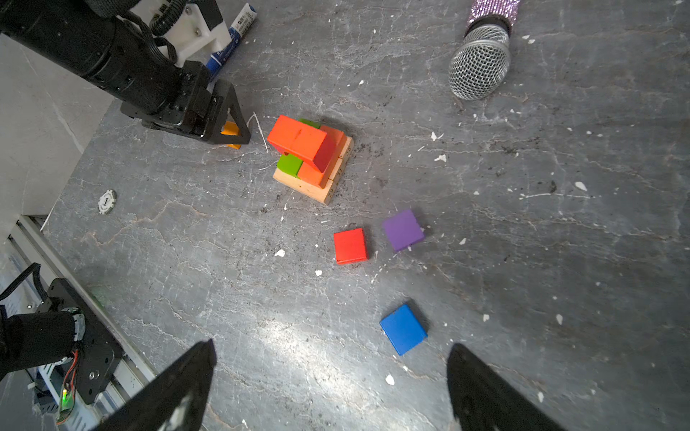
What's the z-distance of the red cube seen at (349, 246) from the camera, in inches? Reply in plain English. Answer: The range from the camera to the red cube seen at (349, 246) is 9.4 inches.
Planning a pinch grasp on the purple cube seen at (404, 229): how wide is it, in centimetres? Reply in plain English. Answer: The true width of the purple cube seen at (404, 229) is 3.1 centimetres.
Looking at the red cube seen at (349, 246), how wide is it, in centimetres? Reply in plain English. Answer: The span of the red cube seen at (349, 246) from edge to edge is 3.3 centimetres.
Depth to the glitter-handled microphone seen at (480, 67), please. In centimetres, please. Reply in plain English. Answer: From the viewpoint of this photo, the glitter-handled microphone seen at (480, 67) is 21.1 centimetres away.
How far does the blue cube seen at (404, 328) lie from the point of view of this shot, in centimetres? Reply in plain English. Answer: The camera sees the blue cube seen at (404, 328) at a depth of 20.8 centimetres.
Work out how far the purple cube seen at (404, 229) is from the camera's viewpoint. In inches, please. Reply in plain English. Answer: Relative to the camera, the purple cube seen at (404, 229) sits at a depth of 8.9 inches.
